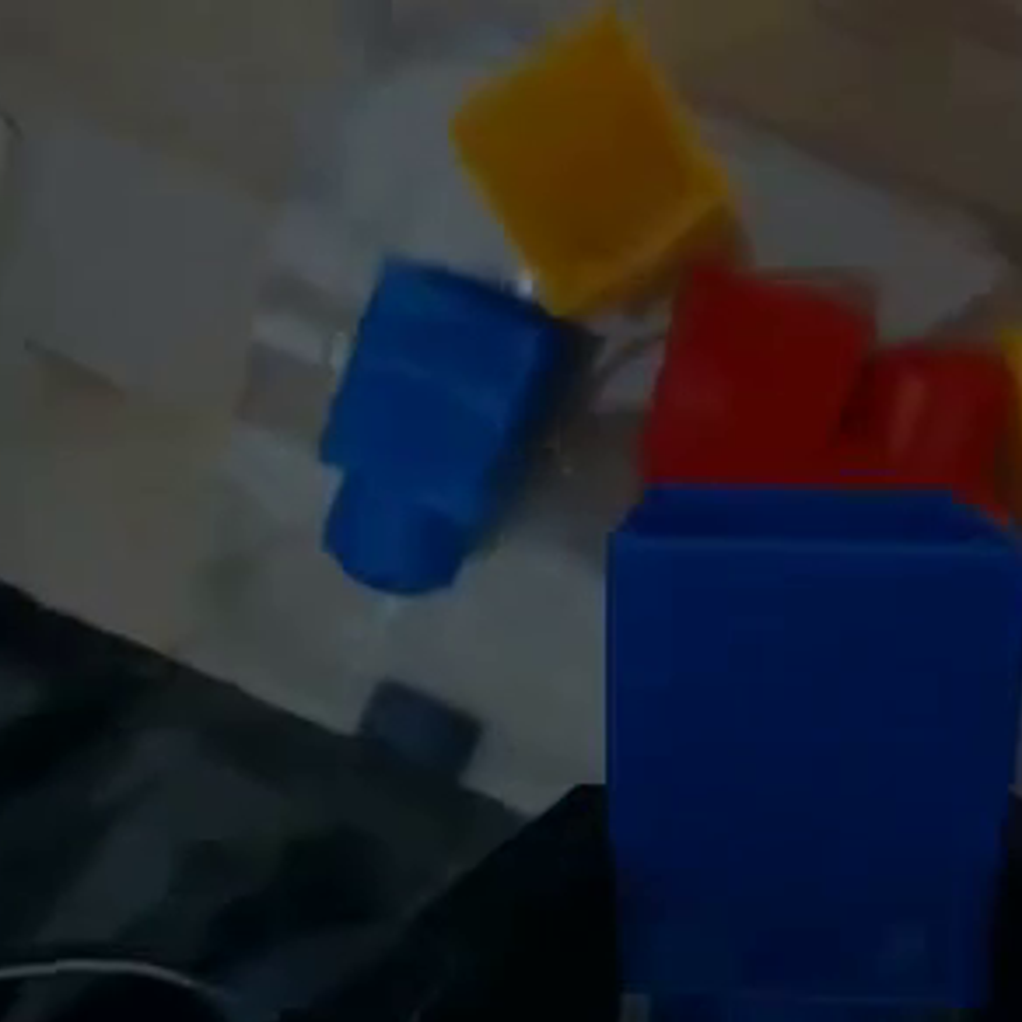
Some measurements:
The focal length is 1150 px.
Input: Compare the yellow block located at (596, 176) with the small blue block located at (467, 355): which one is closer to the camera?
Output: The yellow block.
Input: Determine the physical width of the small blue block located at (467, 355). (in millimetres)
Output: About 35 millimetres.
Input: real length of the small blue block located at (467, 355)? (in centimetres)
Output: About 5.9 centimetres.
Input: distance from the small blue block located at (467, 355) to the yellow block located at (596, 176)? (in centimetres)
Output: About 4.5 centimetres.
